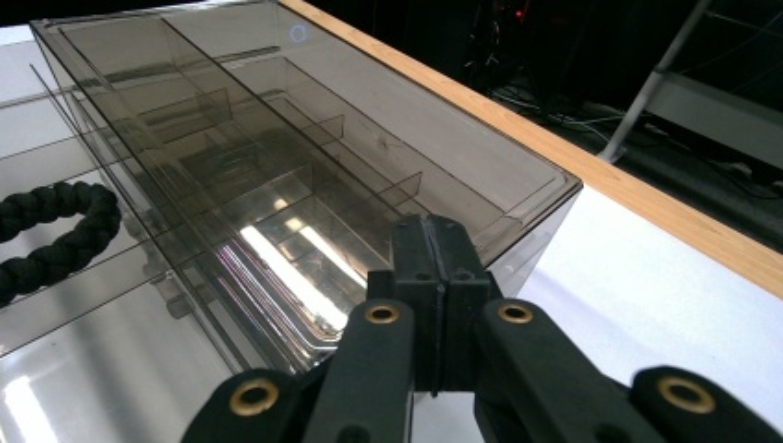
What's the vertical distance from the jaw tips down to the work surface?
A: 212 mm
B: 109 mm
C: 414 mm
B
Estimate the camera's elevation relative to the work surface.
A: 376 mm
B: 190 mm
B
